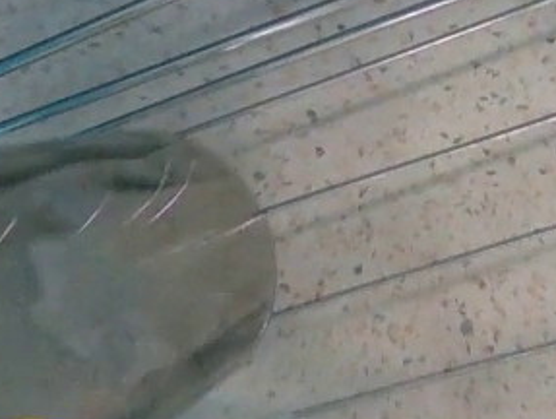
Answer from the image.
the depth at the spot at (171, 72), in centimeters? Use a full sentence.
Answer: The z-distance from the camera to the spot at (171, 72) is 26 cm.
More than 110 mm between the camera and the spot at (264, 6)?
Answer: yes
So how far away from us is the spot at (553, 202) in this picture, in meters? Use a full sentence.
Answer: In this image, the depth of the spot at (553, 202) is roughly 0.22 m.
